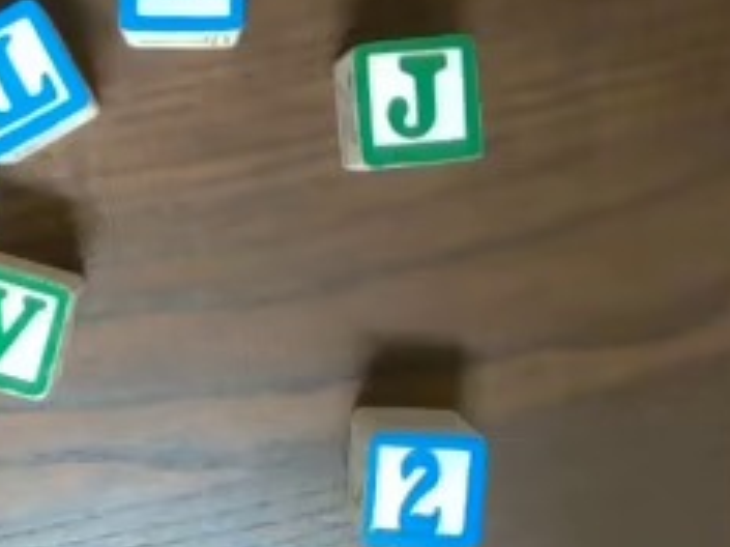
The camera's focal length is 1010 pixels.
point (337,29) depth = 276 millimetres.
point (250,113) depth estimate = 274 millimetres.
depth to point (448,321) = 288 millimetres.
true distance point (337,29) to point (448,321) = 86 millimetres.
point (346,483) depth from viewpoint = 288 millimetres.
